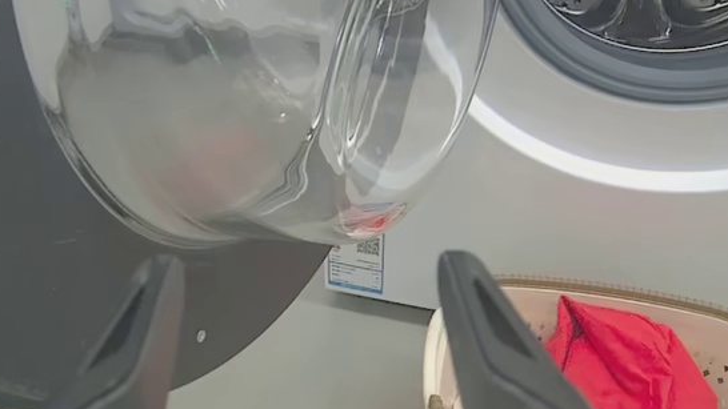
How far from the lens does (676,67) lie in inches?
20.12

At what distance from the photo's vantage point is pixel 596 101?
0.541 meters

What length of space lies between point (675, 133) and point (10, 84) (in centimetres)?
49.8

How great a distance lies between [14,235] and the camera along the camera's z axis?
0.683 feet

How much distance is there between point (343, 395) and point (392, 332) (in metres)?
0.094

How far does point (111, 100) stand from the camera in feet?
0.695

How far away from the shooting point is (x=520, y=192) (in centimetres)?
58.5

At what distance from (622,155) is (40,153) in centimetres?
47.3

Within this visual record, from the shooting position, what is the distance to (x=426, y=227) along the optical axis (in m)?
0.635

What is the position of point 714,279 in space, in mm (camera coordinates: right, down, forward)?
(295, 63, 585)

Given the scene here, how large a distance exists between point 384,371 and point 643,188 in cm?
28.2

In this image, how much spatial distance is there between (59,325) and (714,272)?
1.746ft

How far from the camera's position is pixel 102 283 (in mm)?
252

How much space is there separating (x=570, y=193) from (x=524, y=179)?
0.128 ft

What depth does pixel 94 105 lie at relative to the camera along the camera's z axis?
21.2 centimetres

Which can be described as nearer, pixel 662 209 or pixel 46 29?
pixel 46 29

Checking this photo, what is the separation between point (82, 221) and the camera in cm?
23.4

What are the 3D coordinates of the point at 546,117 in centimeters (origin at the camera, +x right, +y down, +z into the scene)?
(15.1, -7.1, 55.7)

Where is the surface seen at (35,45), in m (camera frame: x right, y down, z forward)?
(-0.101, -0.048, 0.190)
